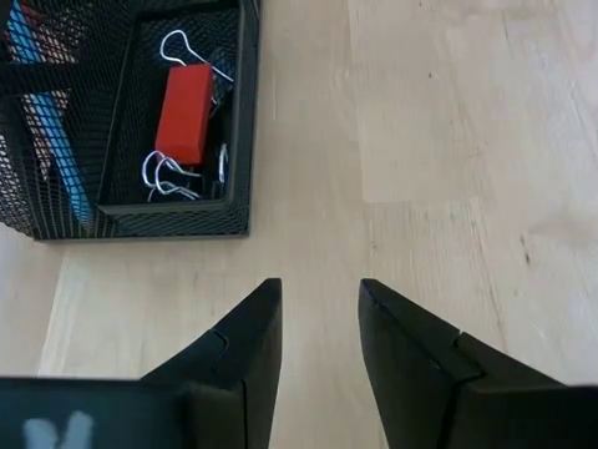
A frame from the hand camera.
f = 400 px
Question: Estimate the small red block's real width, not how big it looks in the image. I need it in cm.
Answer: 2

Question: What's the depth of the organizer in this frame in cm?
Answer: 16

